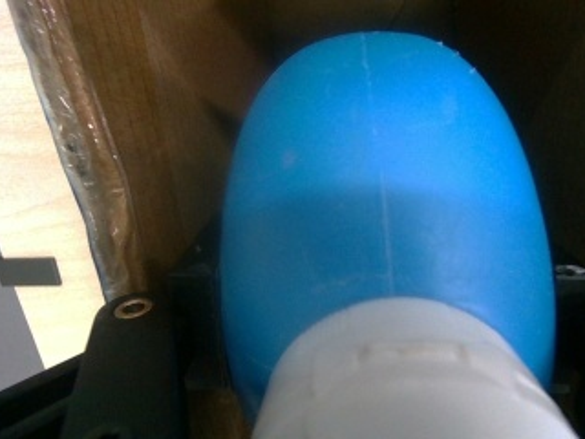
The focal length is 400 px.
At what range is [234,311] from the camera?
74mm

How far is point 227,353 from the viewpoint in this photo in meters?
0.08

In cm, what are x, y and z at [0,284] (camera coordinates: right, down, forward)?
(-21.1, 4.7, 30.4)

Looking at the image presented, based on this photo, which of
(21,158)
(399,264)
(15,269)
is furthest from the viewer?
(15,269)

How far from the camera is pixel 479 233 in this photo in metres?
0.07

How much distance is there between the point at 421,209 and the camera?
0.07 metres

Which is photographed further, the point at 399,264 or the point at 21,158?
the point at 21,158

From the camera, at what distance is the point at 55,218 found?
0.903 ft

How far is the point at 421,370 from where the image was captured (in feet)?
0.16

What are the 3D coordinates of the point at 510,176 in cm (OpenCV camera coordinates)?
(4.0, -0.8, 6.9)

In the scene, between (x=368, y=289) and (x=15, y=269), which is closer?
(x=368, y=289)

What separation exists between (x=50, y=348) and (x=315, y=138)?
0.32m

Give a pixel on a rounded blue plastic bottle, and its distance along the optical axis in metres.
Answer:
(384, 183), 0.066 metres

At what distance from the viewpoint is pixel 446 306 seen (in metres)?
0.06

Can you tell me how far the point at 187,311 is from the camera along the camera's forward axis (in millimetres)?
80

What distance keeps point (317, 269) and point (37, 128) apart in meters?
0.26

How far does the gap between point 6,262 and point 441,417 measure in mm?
331
